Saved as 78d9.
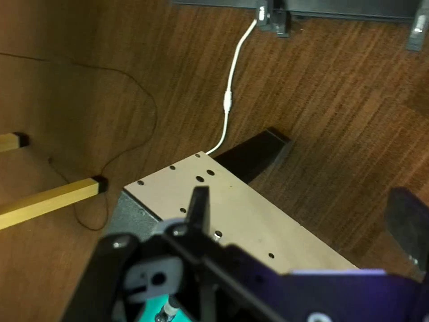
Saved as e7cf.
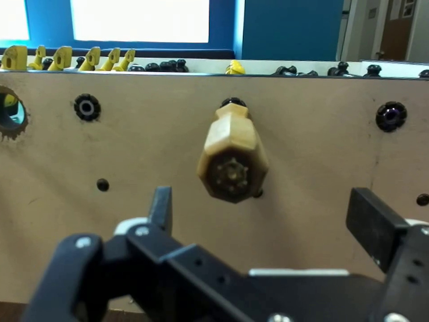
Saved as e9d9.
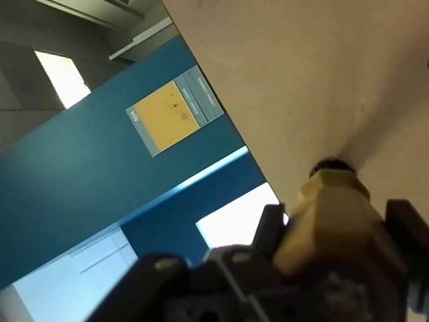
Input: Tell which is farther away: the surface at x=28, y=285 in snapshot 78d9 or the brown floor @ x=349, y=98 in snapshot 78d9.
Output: surface at x=28, y=285 in snapshot 78d9
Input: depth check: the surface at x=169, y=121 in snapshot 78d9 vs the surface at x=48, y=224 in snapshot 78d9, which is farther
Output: surface at x=48, y=224 in snapshot 78d9
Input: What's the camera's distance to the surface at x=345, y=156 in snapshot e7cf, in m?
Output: 0.33
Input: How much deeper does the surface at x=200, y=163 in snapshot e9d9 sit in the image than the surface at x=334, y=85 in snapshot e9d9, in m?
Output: 1.55
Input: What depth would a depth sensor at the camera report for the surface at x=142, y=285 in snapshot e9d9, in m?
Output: 0.11
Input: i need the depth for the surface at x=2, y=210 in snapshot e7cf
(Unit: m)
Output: 0.36
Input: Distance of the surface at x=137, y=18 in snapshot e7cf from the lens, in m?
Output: 2.59
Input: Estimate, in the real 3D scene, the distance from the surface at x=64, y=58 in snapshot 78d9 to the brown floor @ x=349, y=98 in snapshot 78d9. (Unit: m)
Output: 1.42
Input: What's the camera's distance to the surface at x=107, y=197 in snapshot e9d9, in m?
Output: 1.89
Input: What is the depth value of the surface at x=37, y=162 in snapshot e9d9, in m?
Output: 1.92
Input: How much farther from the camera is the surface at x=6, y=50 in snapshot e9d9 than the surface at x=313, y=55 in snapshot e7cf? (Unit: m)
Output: 1.50
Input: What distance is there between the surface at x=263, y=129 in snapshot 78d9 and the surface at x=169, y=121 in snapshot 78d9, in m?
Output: 0.47
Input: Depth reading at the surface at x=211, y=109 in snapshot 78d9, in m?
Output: 1.38
